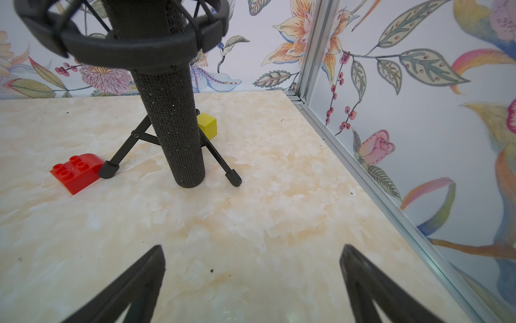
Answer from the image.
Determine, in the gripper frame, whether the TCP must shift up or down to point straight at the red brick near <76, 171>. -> down
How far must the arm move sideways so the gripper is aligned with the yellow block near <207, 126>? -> left: 7.3 cm
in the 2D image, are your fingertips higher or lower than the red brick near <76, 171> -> lower
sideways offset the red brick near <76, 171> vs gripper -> left: 20.6 cm
